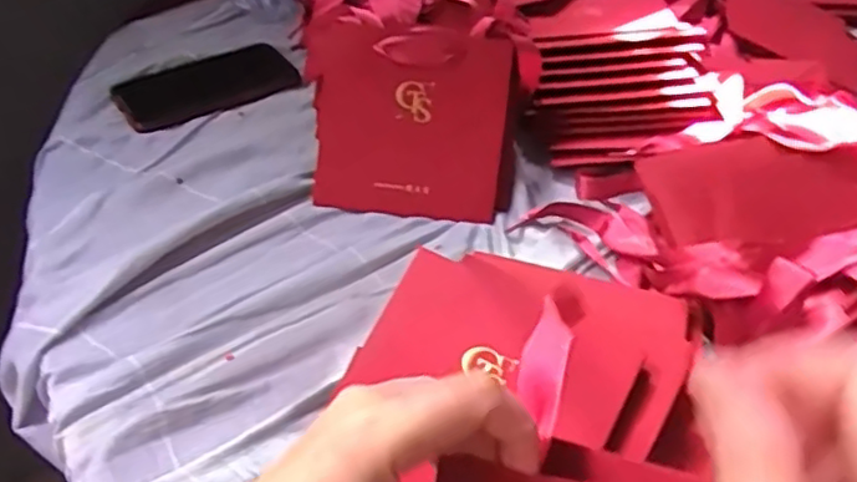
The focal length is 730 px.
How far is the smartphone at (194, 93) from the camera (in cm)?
67.8
